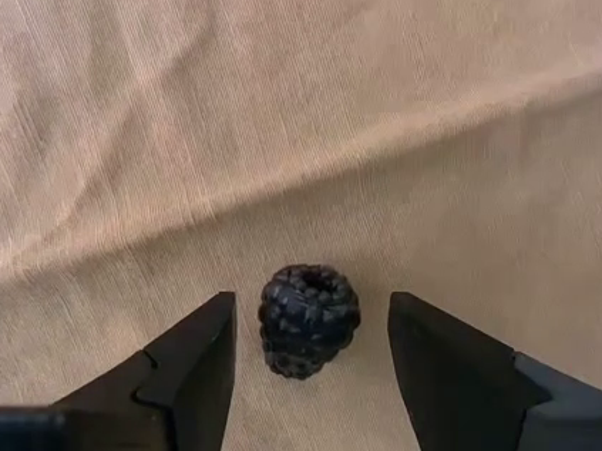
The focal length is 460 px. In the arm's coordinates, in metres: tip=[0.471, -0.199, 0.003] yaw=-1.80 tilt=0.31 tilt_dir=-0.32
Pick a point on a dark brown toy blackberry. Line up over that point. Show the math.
Dark brown toy blackberry: pixel (308, 322)
Where the gripper would land: (321, 316)
Error right in the image ≈ -0.004 m
Error up in the image ≈ 0.001 m
Image right, in the arm's axes = (cos(yaw), sin(yaw)) = (cos(-1.80), sin(-1.80)) = (-0.227, -0.974)
Image up, in the arm's axes = (-sin(yaw), cos(yaw)) = (0.974, -0.227)
Move = error right × image right + error up × image up = -0.004 × (-0.227, -0.974) + 0.001 × (0.974, -0.227) = (0.002, 0.004) m
Goal = tip + move = (0.471, -0.199) + (0.002, 0.004) = (0.473, -0.195) m
Length of the move = √(0.002² + 0.004²) = 0.004 m
Lined up before the move (within 0.02 m)? 0.004 < 0.02, so yes
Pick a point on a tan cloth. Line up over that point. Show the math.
Tan cloth: pixel (249, 118)
Where the gripper would land: (321, 316)
Error right in the image ≈ -0.016 m
Error up in the image ≈ 0.048 m
Image right, in the arm's axes = (cos(yaw), sin(yaw)) = (cos(-1.80), sin(-1.80)) = (-0.227, -0.974)
Image up, in the arm's axes = (-sin(yaw), cos(yaw)) = (0.974, -0.227)
Move = error right × image right + error up × image up = -0.016 × (-0.227, -0.974) + 0.048 × (0.974, -0.227) = (0.050, 0.005) m
Goal = tip + move = (0.471, -0.199) + (0.050, 0.005) = (0.521, -0.194) m
Length of the move = √(0.050² + 0.005²) = 0.050 m
Lined up before the move (within 0.02 m)? 0.050 ≥ 0.02, so no
